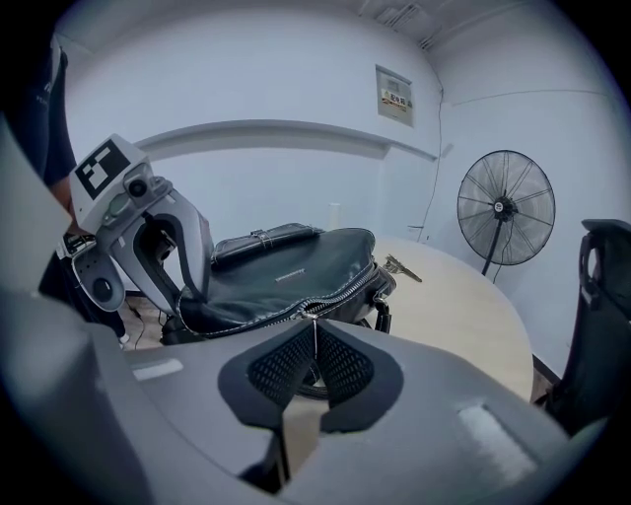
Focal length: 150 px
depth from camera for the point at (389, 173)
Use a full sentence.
The distance from the camera to the point at (389, 173) is 118.2 centimeters.
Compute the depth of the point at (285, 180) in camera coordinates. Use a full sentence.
The point at (285, 180) has a depth from the camera of 105.4 centimeters.
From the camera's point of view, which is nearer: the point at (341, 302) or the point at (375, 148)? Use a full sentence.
Of the point at (375, 148) and the point at (341, 302), the one nearer the lens is the point at (341, 302).
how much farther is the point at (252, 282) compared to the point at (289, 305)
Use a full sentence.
The point at (252, 282) is farther from the camera than the point at (289, 305) by 5.2 centimeters.
